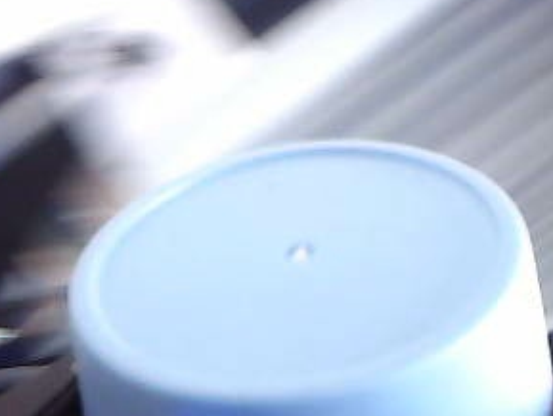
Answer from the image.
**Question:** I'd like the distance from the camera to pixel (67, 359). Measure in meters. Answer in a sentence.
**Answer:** The distance between the lens and pixel (67, 359) is 0.124 m.

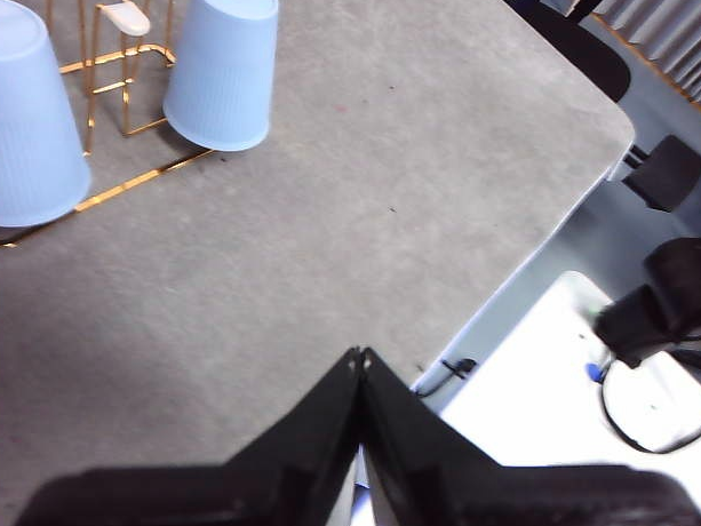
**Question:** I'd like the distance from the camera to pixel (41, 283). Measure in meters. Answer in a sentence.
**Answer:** The distance between the lens and pixel (41, 283) is 0.360 m.

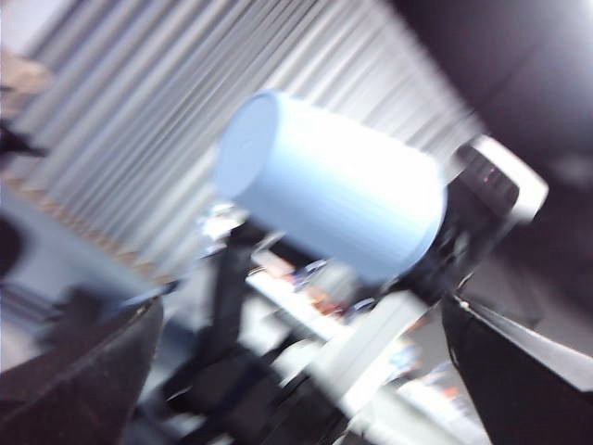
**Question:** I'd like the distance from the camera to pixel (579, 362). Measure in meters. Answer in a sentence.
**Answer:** The distance between the lens and pixel (579, 362) is 0.087 m.

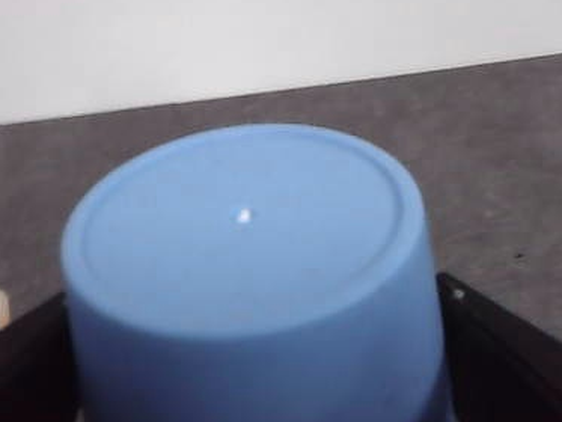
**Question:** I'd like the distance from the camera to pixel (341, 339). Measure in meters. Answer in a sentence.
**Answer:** The distance between the lens and pixel (341, 339) is 0.090 m.

